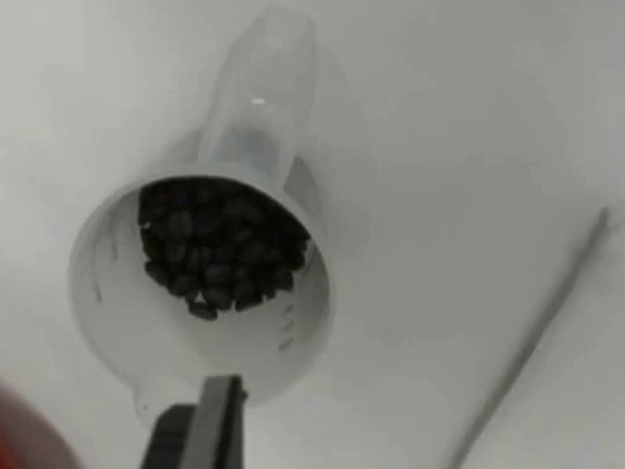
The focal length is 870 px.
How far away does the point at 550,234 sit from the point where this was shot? Around 35 centimetres
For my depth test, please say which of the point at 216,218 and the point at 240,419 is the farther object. The point at 216,218
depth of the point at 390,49 Around 32 centimetres
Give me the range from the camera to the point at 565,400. Around 36 centimetres
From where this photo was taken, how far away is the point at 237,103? Around 33 centimetres
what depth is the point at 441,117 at Around 33 centimetres
